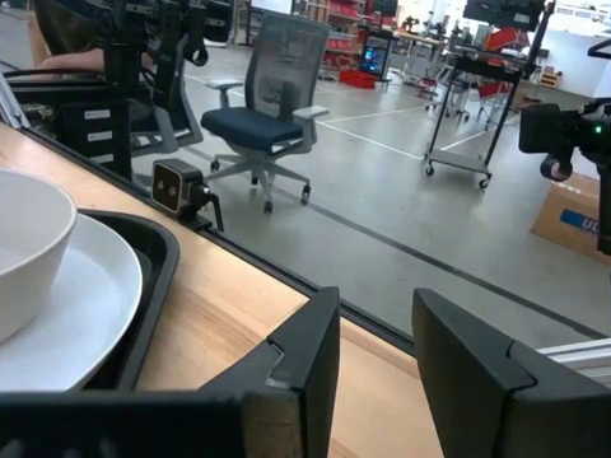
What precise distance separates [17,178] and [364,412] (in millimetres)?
281

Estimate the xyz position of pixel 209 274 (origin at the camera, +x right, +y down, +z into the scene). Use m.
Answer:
(-0.082, 0.039, 0.365)

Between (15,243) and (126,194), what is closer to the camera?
(15,243)

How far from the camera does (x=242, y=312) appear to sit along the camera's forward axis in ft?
1.077

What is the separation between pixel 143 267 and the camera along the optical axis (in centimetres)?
34.7

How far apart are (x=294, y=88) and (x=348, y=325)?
223.5 cm

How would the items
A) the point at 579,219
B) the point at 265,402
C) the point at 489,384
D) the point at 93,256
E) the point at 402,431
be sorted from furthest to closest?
1. the point at 579,219
2. the point at 93,256
3. the point at 402,431
4. the point at 489,384
5. the point at 265,402

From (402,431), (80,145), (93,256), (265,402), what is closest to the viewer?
(265,402)

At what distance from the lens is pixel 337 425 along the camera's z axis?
234 mm

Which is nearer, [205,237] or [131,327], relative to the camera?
[131,327]

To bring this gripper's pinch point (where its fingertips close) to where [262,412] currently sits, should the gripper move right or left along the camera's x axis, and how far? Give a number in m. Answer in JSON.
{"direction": "left", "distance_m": 0.023}

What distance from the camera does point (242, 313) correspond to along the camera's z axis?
327 millimetres

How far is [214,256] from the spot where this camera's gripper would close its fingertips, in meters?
0.299

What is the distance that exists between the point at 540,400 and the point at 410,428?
0.212m

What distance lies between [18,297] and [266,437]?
9.34 inches

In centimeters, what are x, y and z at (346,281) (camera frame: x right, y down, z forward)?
(17.2, 21.7, 168.8)

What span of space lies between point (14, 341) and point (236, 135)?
196.3cm

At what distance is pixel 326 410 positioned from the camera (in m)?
0.081

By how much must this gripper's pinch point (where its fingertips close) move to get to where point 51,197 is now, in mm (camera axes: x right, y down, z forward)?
(-193, -41, 188)

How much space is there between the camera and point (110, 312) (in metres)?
0.278

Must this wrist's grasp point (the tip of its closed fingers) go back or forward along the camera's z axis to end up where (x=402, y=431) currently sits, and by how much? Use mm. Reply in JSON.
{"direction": "forward", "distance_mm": 125}

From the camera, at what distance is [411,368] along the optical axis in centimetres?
28.1

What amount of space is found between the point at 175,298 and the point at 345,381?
15.1 centimetres

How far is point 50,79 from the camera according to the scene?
0.767 m

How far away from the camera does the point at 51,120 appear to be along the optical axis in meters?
0.723

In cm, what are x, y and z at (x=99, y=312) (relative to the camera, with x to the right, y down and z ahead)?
(-13.3, 5.4, 27.7)

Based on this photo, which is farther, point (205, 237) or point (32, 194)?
point (205, 237)
